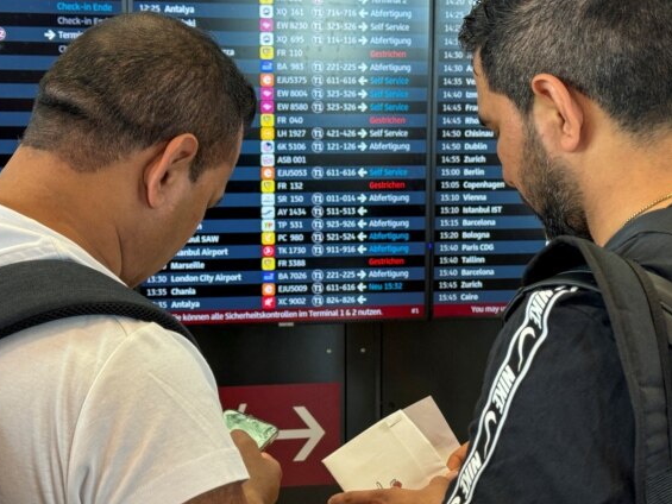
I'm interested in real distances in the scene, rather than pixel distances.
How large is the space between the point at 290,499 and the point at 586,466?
2.07m

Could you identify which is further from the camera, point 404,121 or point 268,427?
point 404,121

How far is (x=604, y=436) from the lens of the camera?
0.91 meters

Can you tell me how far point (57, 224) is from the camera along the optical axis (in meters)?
1.16

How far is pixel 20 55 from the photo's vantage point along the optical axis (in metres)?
2.39

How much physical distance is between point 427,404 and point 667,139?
3.75ft

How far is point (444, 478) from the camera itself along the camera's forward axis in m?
1.87

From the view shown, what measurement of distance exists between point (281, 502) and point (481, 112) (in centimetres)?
186

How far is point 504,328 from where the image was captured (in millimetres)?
1077

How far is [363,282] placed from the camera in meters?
2.60

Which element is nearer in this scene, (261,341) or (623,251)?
(623,251)

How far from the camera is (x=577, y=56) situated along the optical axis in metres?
1.24

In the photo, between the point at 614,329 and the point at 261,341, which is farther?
the point at 261,341

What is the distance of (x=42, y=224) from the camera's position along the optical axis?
1.12 meters

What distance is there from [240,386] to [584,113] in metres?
1.82

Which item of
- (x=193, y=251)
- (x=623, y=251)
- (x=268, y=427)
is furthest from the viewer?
(x=193, y=251)

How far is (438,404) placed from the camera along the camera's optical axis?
283 centimetres

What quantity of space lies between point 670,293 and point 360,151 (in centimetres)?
172

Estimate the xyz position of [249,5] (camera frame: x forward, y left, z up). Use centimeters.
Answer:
(247, 28, 78)

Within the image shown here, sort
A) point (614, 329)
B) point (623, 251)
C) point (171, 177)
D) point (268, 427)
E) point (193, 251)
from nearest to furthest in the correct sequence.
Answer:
point (614, 329), point (623, 251), point (171, 177), point (268, 427), point (193, 251)

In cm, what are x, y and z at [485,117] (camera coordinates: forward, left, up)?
(143, -28, 25)

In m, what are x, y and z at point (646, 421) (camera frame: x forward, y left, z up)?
(0.86, -0.34, -0.19)

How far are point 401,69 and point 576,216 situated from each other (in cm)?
137
